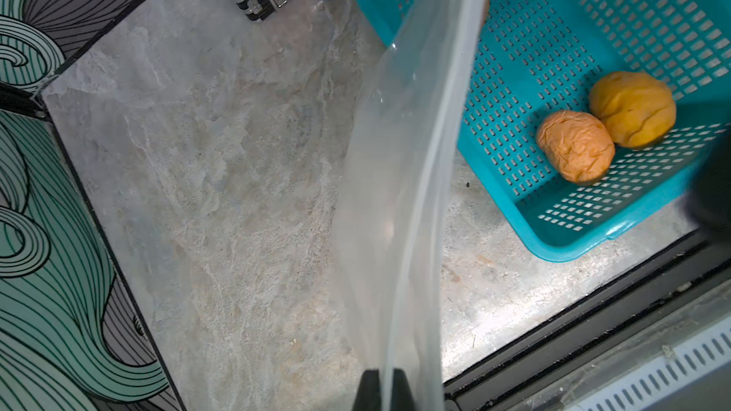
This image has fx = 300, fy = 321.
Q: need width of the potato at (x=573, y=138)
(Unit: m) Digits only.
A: 0.083
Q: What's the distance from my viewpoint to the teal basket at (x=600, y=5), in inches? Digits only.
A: 14.1
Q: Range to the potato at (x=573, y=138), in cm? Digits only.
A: 32.7
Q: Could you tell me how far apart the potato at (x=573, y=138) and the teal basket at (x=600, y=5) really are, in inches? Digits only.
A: 6.6
